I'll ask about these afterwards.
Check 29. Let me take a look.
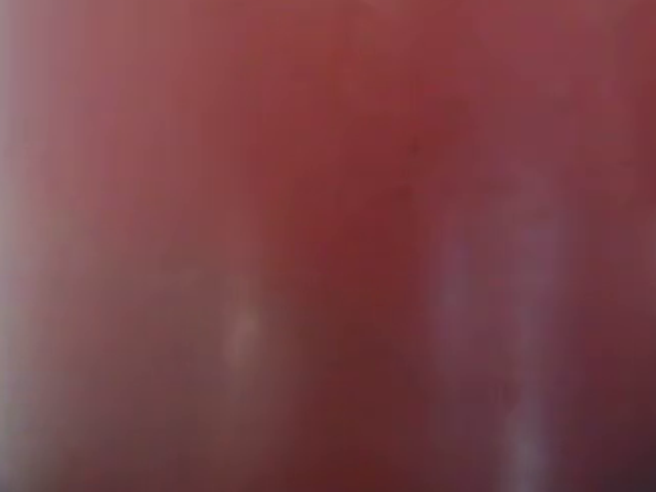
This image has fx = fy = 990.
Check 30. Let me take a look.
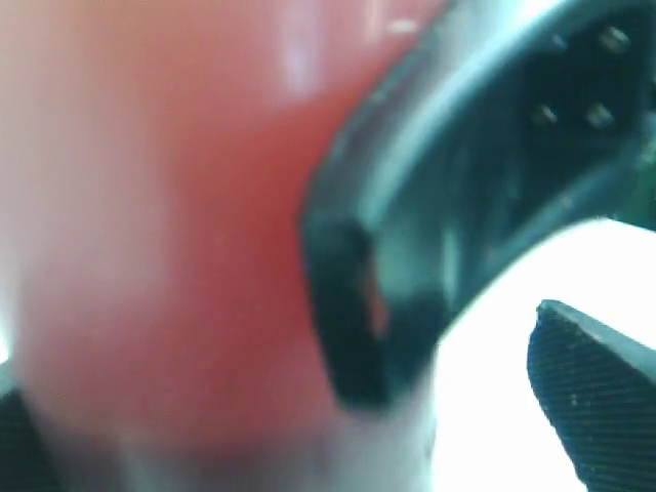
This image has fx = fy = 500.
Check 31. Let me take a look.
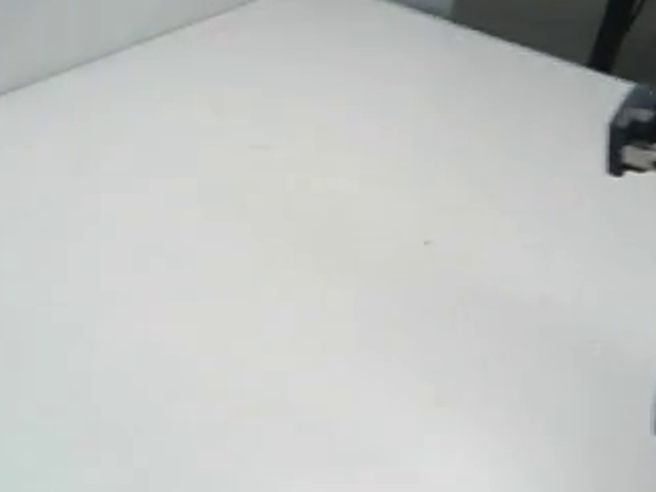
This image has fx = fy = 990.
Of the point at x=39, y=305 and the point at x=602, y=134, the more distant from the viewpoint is the point at x=602, y=134.
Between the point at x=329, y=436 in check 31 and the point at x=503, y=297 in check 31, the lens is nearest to the point at x=329, y=436 in check 31.
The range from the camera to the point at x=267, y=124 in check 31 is 546 mm.
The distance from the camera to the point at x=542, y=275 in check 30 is 496 mm.
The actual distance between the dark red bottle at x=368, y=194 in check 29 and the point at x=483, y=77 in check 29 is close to 11 mm.
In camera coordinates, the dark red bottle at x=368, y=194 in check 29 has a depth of 65 mm.
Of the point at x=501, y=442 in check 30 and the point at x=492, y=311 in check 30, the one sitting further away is the point at x=492, y=311 in check 30.
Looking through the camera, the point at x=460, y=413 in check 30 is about 323 mm away.
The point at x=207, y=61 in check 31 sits 604 mm from the camera.
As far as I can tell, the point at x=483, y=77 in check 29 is 65 mm from the camera.
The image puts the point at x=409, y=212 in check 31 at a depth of 488 mm.
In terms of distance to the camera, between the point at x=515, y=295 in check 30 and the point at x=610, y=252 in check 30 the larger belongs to the point at x=610, y=252 in check 30.
